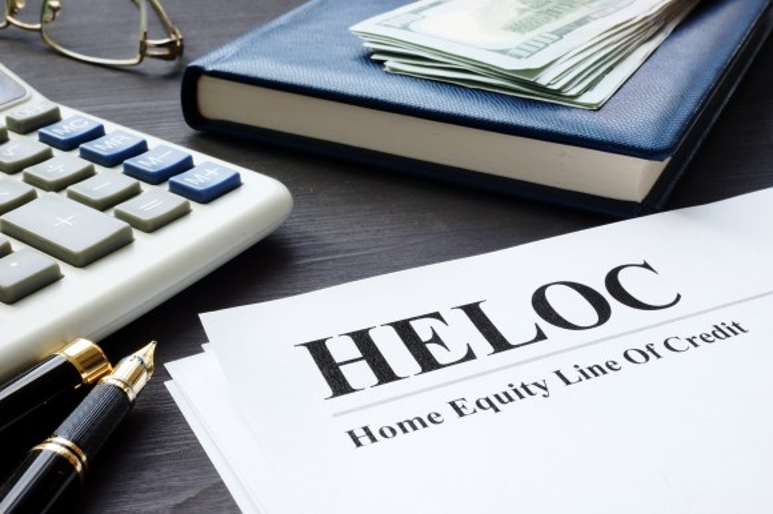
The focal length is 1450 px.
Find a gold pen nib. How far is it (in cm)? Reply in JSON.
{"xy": [133, 372], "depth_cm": 36.6}
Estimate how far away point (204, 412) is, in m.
0.37
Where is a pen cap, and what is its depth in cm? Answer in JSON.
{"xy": [87, 360], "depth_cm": 36.6}
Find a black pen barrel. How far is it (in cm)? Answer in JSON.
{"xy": [95, 418], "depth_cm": 35.2}
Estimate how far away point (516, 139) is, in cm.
45.8
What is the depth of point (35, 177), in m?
0.44
